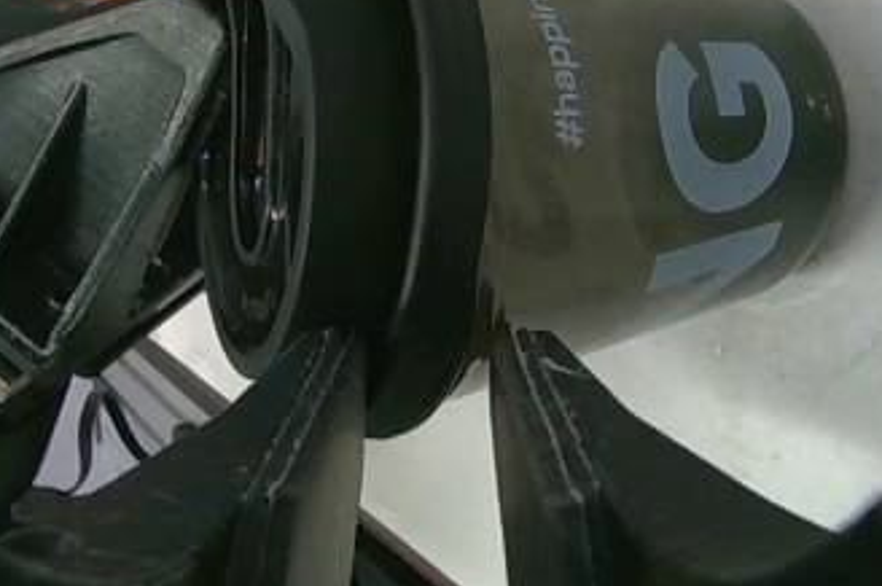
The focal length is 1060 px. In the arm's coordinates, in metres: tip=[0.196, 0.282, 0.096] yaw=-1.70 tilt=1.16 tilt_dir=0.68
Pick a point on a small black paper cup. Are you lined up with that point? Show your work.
Small black paper cup: pixel (657, 168)
Where the gripper would land if lowered vertically: (636, 270)
Offset right in the image ≈ 0.006 m
Offset up in the image ≈ 0.018 m
Image right, in the arm's axes = (cos(yaw), sin(yaw)) = (cos(-1.70), sin(-1.70)) = (-0.129, -0.992)
Image up, in the arm's axes = (-sin(yaw), cos(yaw)) = (0.992, -0.129)
Move = offset right · image right + offset up · image up = 0.006 · (-0.129, -0.992) + 0.018 · (0.992, -0.129) = (0.017, -0.008) m
Goal = tip + move = (0.196, 0.282) + (0.017, -0.008) = (0.213, 0.274) m
Length of the move = √(0.017² + (-0.008)²) = 0.019 m
Lined up (within 0.02 m)? 0.019 < 0.02, so yes
